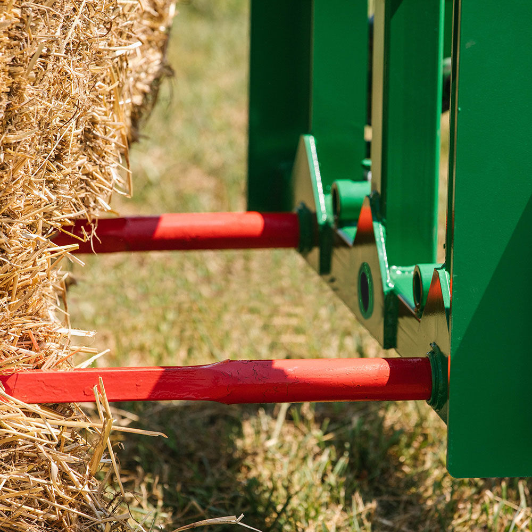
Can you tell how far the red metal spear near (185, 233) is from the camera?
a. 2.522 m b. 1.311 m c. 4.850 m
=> b. 1.311 m
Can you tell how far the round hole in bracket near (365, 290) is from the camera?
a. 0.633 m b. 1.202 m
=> b. 1.202 m
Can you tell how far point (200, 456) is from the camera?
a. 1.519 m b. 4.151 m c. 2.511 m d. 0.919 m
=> a. 1.519 m
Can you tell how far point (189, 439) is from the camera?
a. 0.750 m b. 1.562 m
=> b. 1.562 m
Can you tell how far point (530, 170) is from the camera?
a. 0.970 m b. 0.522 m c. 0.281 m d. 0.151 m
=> a. 0.970 m
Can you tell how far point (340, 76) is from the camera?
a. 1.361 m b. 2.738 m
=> a. 1.361 m
